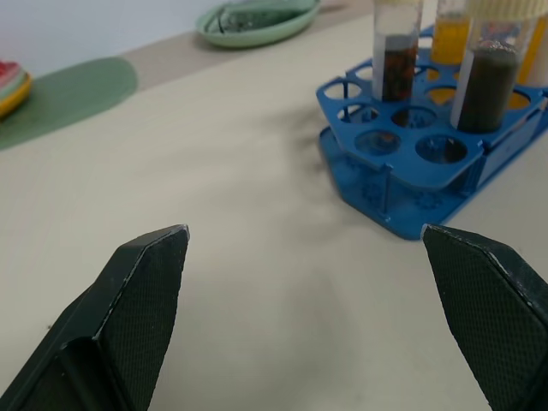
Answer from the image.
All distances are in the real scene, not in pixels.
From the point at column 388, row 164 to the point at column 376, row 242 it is 1.9 inches.
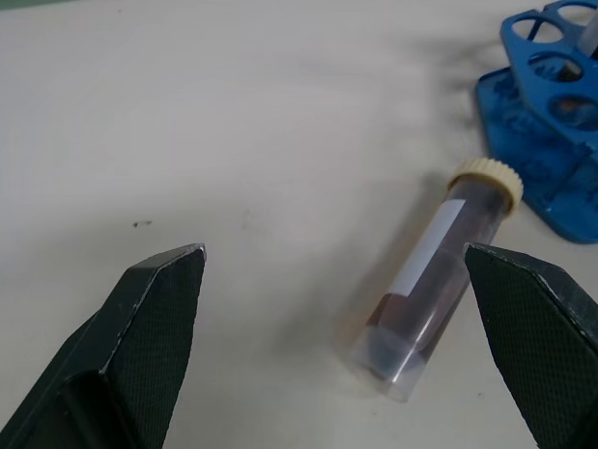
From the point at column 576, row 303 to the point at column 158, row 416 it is 3.0 inches.
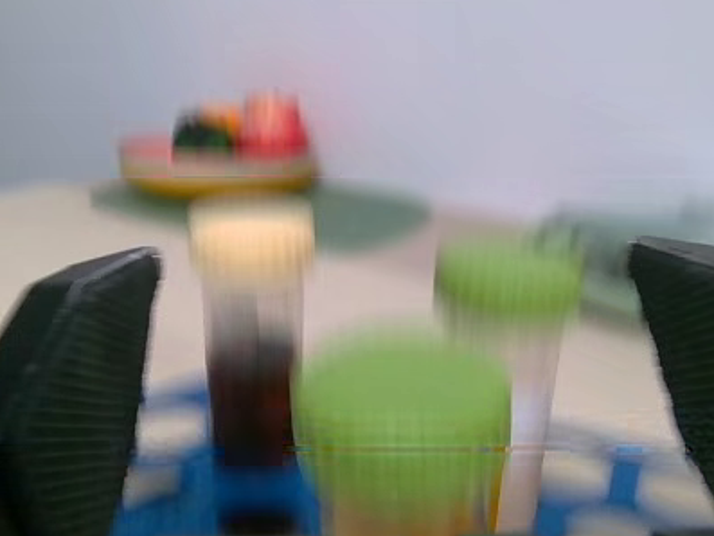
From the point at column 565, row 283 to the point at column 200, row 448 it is 4.8 inches.
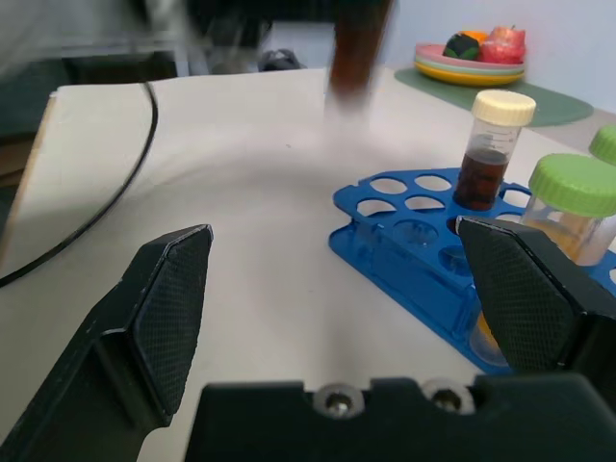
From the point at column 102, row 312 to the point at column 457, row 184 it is 9.6 inches.
